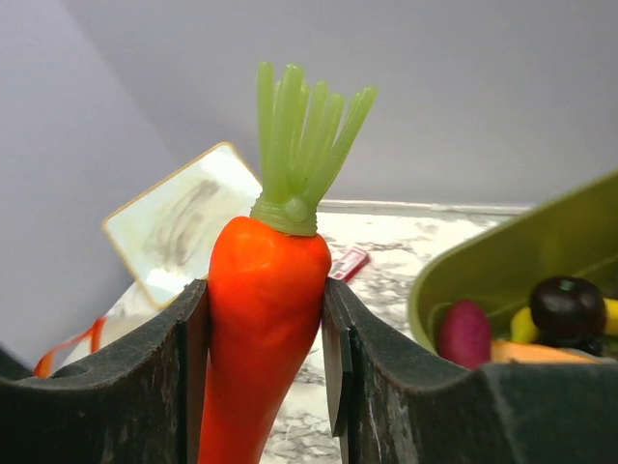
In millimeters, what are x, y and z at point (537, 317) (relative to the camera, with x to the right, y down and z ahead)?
(218, 82, 408)

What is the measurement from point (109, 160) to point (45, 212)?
173mm

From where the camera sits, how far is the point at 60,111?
804 millimetres

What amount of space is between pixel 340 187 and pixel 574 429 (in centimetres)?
79.5

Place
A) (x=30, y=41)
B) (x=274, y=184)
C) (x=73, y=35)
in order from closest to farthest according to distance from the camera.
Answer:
(x=274, y=184) → (x=30, y=41) → (x=73, y=35)

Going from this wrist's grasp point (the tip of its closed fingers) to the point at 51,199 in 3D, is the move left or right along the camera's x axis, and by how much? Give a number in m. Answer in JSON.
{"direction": "left", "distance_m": 0.496}

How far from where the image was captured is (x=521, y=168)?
0.615 m

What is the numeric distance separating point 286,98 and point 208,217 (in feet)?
2.318

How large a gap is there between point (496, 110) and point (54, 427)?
0.621 meters

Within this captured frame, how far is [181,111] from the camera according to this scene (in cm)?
88.3

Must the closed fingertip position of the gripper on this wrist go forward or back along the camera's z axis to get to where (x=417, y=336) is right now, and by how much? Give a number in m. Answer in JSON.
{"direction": "forward", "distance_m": 0.202}

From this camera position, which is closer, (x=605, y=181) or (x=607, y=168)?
(x=605, y=181)

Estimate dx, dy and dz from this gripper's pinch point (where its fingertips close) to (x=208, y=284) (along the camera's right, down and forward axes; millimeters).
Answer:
(-18, -3, -18)

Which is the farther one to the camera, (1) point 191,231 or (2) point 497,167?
(1) point 191,231

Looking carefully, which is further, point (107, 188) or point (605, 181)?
point (107, 188)

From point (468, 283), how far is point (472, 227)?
0.818 feet

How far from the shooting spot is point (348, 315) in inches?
4.13

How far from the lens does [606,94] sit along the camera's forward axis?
49.5cm

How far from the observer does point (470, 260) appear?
416mm

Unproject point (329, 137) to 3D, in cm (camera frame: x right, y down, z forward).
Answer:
(0.6, -2.8, 12.4)

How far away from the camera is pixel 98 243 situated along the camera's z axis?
34.67 inches

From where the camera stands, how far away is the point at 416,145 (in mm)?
669

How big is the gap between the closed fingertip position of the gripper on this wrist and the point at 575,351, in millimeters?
370

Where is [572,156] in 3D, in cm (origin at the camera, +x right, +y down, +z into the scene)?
(34.8, -10.0, 56.7)

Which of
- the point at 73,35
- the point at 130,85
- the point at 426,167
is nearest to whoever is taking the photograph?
the point at 426,167

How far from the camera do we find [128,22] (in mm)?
760

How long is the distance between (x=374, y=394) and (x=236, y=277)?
6.1 cm
